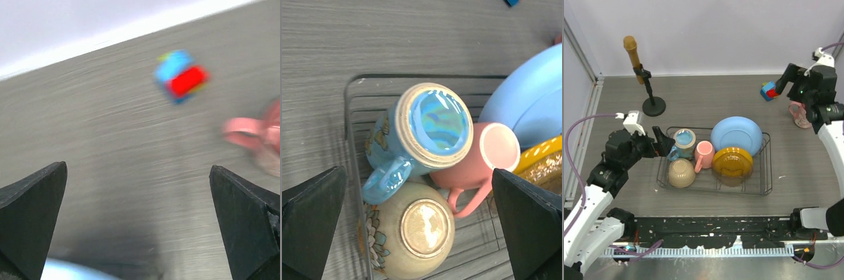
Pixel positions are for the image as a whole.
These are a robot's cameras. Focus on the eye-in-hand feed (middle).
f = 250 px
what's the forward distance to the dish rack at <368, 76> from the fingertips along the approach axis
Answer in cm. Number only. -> 22.9
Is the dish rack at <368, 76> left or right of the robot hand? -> left
